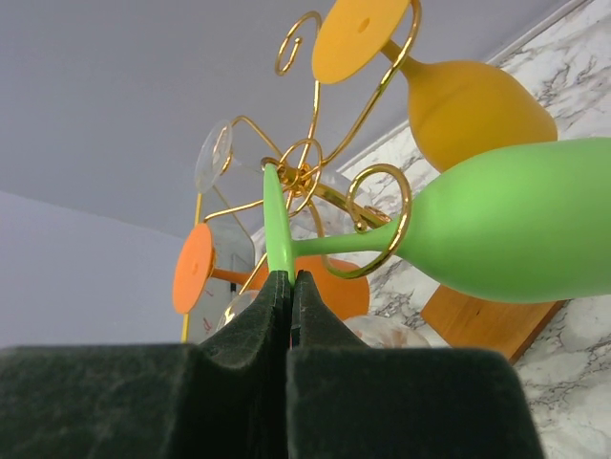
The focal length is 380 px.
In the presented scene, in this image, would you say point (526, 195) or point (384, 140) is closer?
point (526, 195)

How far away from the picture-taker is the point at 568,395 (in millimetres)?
362

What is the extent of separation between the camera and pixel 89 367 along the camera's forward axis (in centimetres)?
3.2

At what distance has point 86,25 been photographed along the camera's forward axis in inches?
18.52

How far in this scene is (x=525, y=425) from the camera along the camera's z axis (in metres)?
0.029

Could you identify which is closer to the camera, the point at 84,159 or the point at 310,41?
the point at 310,41

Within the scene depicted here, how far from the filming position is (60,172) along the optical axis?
0.720 metres

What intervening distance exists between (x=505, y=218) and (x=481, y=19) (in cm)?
48.6

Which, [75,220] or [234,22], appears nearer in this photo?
[234,22]

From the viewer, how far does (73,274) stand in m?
0.775

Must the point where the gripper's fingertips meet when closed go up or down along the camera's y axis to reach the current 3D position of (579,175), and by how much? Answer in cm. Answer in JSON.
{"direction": "up", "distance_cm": 4.1}

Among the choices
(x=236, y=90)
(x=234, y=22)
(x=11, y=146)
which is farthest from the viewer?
(x=11, y=146)

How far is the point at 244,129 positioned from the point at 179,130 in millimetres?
112

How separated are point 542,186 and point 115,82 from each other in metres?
0.590

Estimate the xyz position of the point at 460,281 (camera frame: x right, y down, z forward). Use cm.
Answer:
(6.9, 2.2, 16.9)

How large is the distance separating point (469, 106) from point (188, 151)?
0.572 metres

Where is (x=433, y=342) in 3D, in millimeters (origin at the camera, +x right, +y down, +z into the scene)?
(165, 145, 489)

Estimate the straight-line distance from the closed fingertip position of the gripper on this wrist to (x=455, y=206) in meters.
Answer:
0.076

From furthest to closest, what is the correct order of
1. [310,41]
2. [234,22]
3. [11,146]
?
[11,146], [310,41], [234,22]

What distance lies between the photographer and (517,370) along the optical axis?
1.322 feet

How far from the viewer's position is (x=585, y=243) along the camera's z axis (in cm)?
14.5

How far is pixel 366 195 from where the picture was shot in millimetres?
673

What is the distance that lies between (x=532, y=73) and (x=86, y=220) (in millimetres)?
892

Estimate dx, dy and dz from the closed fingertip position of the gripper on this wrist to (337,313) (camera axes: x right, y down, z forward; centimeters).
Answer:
(3.2, 5.4, 19.1)

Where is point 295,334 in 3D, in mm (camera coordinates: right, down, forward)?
(-3, 23, 85)

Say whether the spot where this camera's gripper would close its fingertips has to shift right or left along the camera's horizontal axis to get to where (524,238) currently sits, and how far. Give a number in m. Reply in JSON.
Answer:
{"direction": "right", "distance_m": 0.093}

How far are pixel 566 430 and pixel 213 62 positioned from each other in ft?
1.993
